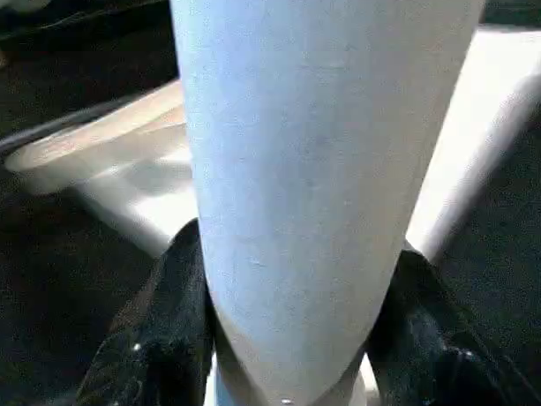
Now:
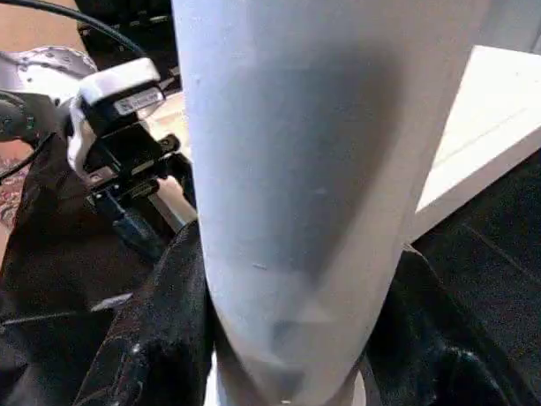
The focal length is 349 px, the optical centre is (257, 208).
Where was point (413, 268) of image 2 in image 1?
on the gripper
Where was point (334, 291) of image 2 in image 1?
moved
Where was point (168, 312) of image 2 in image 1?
on the gripper
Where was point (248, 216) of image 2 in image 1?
moved
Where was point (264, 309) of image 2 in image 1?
moved
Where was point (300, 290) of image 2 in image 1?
moved
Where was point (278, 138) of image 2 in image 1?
moved
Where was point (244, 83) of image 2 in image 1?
moved
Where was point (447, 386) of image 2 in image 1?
on the gripper
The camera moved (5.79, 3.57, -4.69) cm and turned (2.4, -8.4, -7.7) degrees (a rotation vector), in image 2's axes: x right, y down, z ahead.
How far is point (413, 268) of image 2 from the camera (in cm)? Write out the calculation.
Same point in image 1: it moves with the camera, so can't triangulate
Depth by eye: about 7.3 cm
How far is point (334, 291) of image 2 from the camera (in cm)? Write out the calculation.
Same point in image 1: it moved, so can't triangulate
Depth by eye: about 6.1 cm
